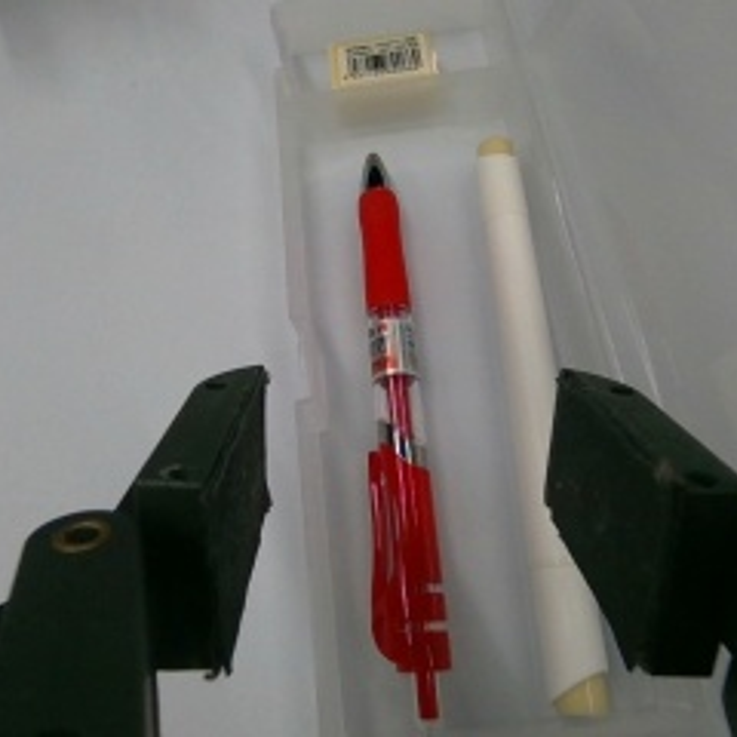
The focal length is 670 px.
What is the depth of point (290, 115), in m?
0.219
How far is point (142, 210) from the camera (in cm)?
20.8
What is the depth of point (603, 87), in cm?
21.0
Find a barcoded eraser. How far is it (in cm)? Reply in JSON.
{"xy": [379, 59], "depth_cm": 20.4}
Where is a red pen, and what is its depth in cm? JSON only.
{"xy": [409, 615], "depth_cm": 14.3}
